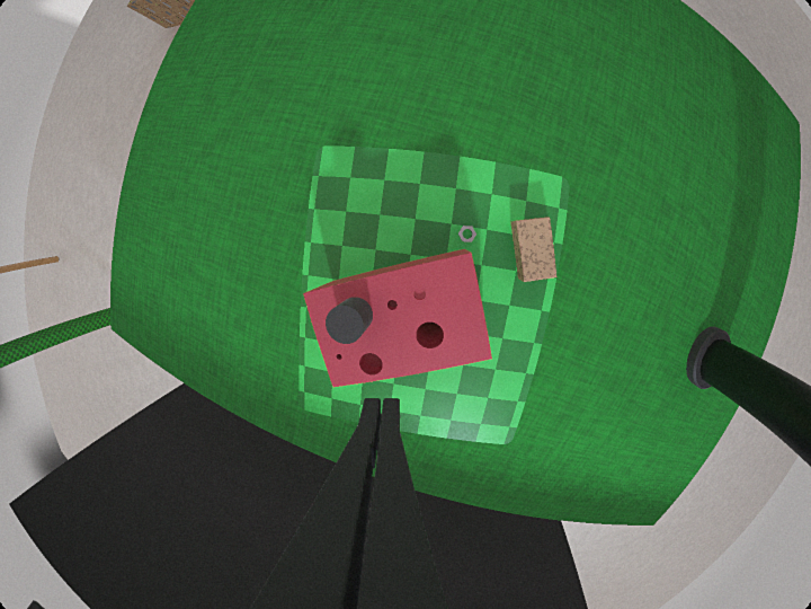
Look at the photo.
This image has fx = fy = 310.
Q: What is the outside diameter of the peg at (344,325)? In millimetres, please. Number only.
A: 30
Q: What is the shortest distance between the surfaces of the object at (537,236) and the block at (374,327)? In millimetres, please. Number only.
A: 49
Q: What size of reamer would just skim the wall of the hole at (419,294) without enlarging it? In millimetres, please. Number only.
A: 10
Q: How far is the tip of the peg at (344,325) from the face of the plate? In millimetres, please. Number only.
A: 33
